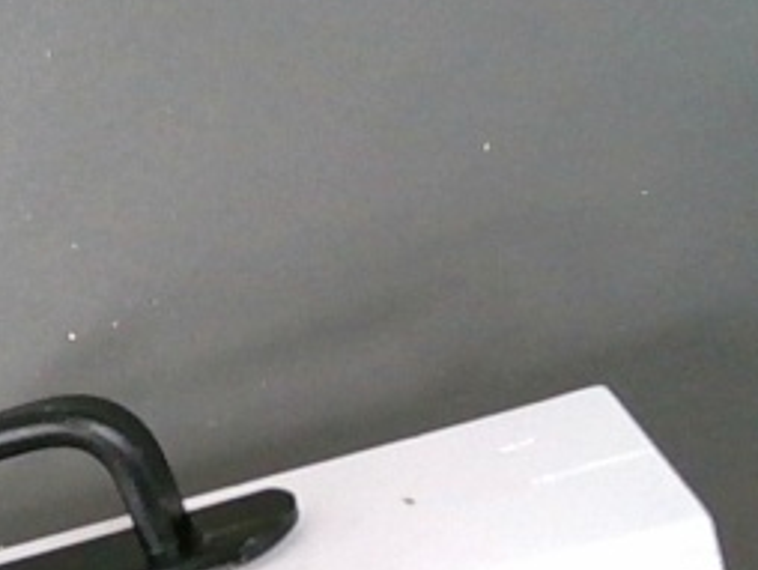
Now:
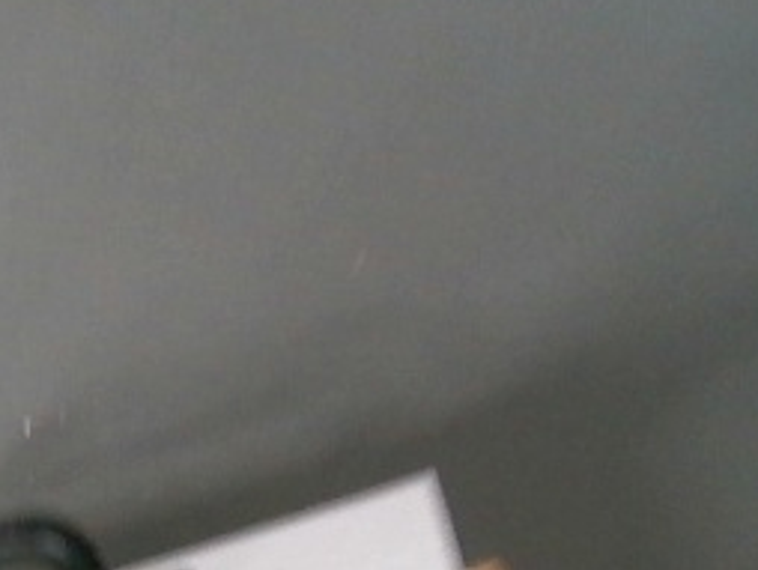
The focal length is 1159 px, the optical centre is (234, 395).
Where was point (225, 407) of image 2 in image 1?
[315, 320]
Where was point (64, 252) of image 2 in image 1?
[128, 119]
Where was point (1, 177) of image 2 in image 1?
[57, 23]
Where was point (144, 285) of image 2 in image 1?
[225, 164]
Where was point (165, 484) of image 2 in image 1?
[237, 413]
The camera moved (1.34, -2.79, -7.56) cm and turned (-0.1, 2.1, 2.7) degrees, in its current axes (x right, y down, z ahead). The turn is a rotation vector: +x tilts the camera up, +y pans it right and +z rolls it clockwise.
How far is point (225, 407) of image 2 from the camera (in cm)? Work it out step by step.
In image 1: (315, 320)
Lens distortion: small
Corrected for the turn = (315, 320) rotated by (0.1, -2.1, -2.7) degrees = (269, 315)
Disparity in y = 315 - 407 = -92 px
Pixels from centre = 315 - 395 = -80 px
Depth = (focal length · move down - pixels from centre · move ahead) / disparity = (1159 · (-2.79) - (-80) · (-7.56)) / (-92) = (-3233.61 - 604.8) / (-92) = -3838.41 / (-92) = 41.7 cm
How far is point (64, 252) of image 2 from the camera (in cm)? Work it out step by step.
In image 1: (128, 119)
Lens distortion: small
Corrected for the turn = (128, 119) rotated by (0.1, -2.1, -2.7) degrees = (72, 122)
Disparity in y = 122 - 252 = -130 px
Pixels from centre = 122 - 395 = -273 px
Depth = (focal length · move down - pixels from centre · move ahead) / disparity = (1159 · (-2.79) - (-273) · (-7.56)) / (-130) = (-3233.61 - 2063.88) / (-130) = -5297.49 / (-130) = 40.7 cm
